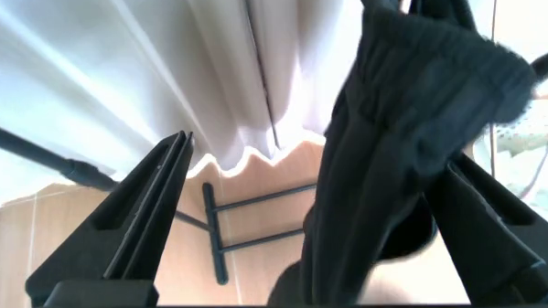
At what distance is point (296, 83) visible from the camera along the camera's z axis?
921 mm

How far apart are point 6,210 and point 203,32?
1359mm

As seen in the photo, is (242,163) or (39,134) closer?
(39,134)

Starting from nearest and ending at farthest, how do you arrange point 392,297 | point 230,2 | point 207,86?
point 230,2 → point 207,86 → point 392,297

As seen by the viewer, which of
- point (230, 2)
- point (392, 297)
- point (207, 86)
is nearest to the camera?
point (230, 2)

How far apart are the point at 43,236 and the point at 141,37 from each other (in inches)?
45.67

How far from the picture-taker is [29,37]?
56.4cm

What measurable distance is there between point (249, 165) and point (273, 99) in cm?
49.9

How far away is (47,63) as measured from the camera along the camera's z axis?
630 millimetres

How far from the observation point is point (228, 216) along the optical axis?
1.247 meters

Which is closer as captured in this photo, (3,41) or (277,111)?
(3,41)

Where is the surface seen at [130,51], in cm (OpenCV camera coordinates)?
(-30.8, -22.0, 64.2)

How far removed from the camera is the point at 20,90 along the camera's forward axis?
26.88 inches

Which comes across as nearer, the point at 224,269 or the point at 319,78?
the point at 319,78

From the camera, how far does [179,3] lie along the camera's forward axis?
0.566m

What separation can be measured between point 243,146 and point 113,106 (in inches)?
21.98

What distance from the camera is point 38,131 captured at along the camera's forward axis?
0.841 metres

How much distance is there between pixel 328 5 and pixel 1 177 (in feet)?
4.296

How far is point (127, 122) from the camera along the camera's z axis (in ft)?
2.903

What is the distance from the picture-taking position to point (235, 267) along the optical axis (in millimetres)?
1170

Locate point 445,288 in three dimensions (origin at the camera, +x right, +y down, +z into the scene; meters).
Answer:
(0.629, 0.495, 1.087)

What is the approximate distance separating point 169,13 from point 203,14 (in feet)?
0.211

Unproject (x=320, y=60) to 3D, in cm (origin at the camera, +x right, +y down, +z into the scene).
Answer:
(13.0, -26.0, 83.0)
